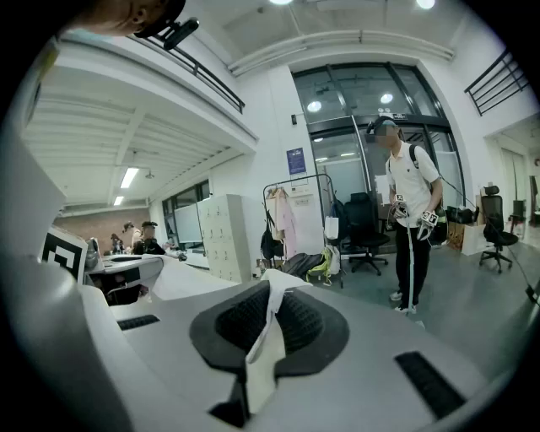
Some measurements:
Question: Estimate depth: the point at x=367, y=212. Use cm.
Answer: About 194.0 cm from the camera.

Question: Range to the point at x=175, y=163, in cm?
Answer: Maybe 248.8 cm.

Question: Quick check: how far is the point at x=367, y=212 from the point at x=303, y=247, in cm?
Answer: It comes to 131.9 cm.

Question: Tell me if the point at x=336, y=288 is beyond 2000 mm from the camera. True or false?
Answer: False.

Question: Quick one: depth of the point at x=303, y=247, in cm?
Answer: Depth: 231.9 cm.

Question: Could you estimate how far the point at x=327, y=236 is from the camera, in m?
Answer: About 1.581 m.

